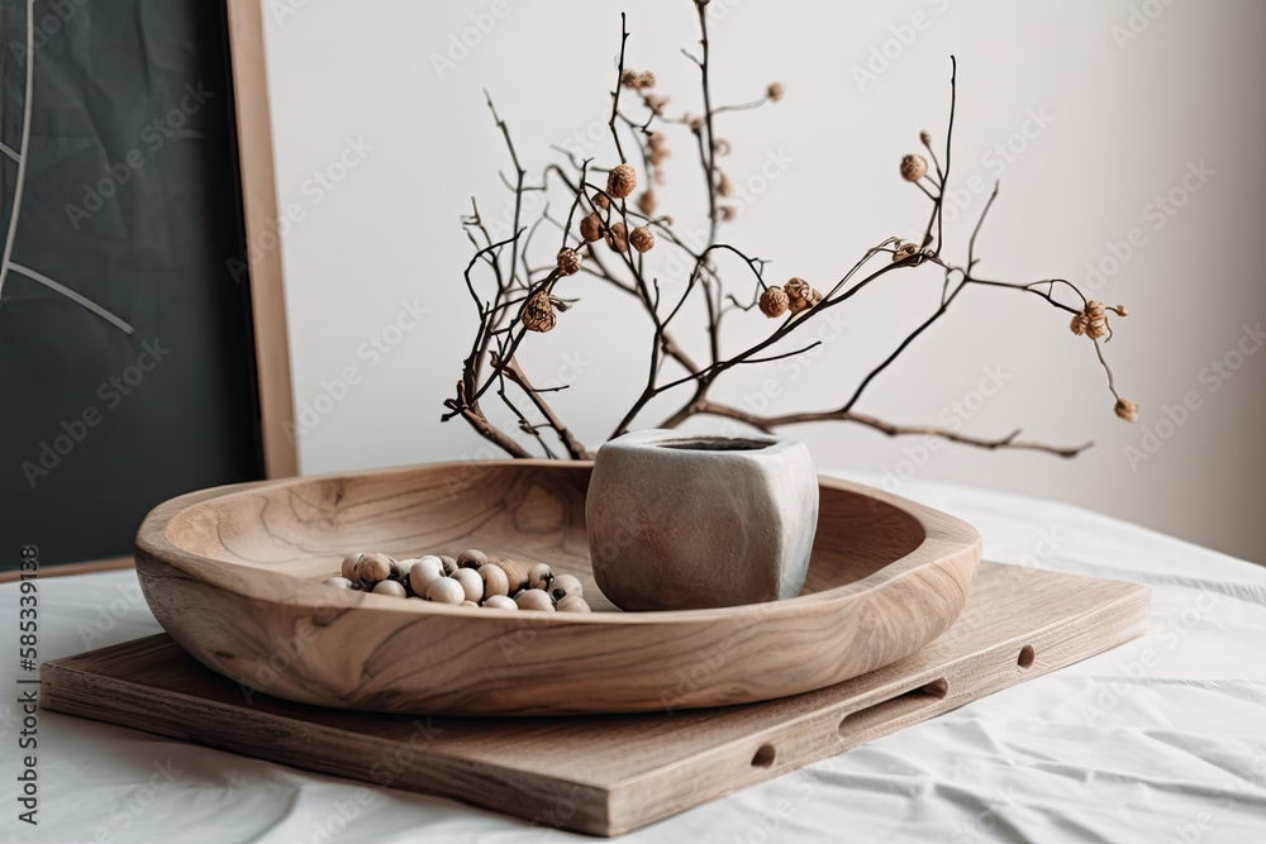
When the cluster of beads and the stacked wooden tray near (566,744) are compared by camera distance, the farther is the cluster of beads.
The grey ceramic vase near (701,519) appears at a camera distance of 0.87 m.
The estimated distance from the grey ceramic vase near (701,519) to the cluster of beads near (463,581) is 0.12 m.
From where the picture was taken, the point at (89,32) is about 1.14 m away.
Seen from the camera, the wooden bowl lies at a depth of 0.75 m.
